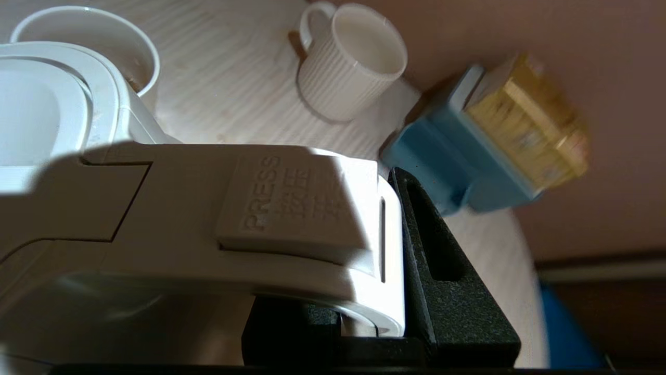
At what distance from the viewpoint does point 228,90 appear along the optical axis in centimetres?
35.5

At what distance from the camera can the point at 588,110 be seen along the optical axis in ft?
1.501

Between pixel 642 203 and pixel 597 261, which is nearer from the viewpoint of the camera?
pixel 642 203

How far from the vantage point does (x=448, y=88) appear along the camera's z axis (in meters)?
0.429

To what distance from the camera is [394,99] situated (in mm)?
471

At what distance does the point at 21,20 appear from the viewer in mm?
284

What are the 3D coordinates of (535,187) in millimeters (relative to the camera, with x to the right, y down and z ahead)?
(241, -3, 399)

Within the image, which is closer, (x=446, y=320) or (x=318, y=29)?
(x=446, y=320)

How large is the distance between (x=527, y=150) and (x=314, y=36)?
11.01 inches

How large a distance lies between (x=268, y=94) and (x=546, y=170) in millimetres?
328

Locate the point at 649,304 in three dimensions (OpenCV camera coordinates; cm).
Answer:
(61.4, 22.5, 64.6)

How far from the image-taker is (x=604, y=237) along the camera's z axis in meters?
0.649

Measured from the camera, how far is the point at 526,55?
391 mm

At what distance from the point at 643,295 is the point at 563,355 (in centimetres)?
19.6

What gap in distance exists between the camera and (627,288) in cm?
66.2

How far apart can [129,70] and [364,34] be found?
0.244m

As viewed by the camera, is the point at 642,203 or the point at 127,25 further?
the point at 642,203

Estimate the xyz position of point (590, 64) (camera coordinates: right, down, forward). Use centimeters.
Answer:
(31.6, -15.5, 40.9)

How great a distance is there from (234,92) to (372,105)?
18.3 cm

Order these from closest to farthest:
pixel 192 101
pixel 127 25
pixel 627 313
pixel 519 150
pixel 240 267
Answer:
pixel 240 267 < pixel 127 25 < pixel 192 101 < pixel 519 150 < pixel 627 313

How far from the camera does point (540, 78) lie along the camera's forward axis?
1.241 ft

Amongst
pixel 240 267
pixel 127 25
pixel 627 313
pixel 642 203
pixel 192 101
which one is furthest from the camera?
pixel 627 313

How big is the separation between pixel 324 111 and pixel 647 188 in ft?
1.764
